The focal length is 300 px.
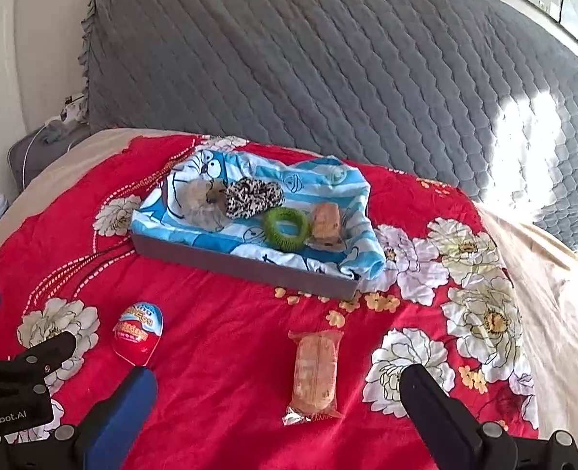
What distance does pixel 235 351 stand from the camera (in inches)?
10.83

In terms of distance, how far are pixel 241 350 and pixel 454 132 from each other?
2.241 ft

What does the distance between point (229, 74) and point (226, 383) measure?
2.199ft

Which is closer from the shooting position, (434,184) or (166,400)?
(166,400)

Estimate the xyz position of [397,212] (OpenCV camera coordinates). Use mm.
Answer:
(186, -43, 489)

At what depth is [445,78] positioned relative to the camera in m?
0.561

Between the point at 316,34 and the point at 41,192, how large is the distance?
68.8 centimetres

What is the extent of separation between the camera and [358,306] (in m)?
0.332

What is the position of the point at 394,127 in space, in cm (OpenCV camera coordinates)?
(25.1, -26.5, 64.9)

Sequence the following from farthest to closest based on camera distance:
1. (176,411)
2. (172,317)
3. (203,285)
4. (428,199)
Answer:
(428,199), (203,285), (172,317), (176,411)

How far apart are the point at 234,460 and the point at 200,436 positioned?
0.122ft

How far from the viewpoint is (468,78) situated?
54.4 centimetres

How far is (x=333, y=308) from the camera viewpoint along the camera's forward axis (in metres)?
0.329

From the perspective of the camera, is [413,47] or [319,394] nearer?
[319,394]

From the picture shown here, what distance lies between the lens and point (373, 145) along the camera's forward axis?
0.681 metres

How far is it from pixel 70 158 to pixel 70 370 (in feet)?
1.898

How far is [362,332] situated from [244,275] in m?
0.153

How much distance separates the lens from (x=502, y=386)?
245mm

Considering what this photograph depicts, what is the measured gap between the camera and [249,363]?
266mm

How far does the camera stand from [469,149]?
630 mm

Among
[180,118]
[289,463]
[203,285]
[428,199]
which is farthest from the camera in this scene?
[180,118]

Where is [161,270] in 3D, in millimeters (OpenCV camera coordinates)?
(-163, 41, 351)

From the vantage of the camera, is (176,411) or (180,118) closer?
(176,411)
